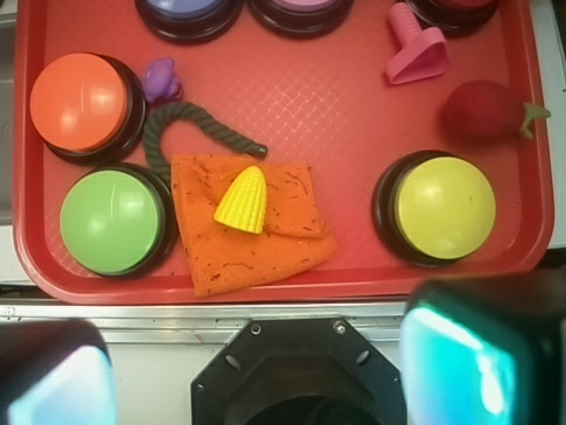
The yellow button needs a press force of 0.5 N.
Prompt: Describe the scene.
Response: A red tray holds several round, colourful buttons with black bases, along with a toy corn cob on an orange cloth, a short dark rope, a pink plastic bolt and a few other small toys. Below the tray are a metal rail and a black mechanical part, with the blurry gripper fingers glowing bluish at the bottom corners.

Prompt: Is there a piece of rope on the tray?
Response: Yes, a dark green one.

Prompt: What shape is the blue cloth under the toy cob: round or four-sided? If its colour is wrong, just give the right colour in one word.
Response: Orange

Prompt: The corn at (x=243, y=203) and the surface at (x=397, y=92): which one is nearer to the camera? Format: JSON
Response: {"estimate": "corn at (x=243, y=203)"}

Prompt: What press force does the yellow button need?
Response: The yellow button needs a press force of 0.5 N.

